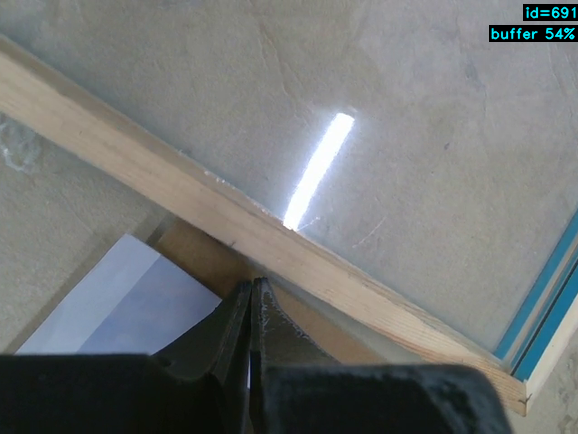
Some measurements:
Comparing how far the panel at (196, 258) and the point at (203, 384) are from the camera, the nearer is the point at (203, 384).
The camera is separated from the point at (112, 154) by 11.6cm.
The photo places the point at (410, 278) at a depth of 19.2cm.
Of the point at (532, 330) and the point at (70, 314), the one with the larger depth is the point at (532, 330).
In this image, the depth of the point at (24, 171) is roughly 12.5cm.
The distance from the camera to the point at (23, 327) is 13.1cm.
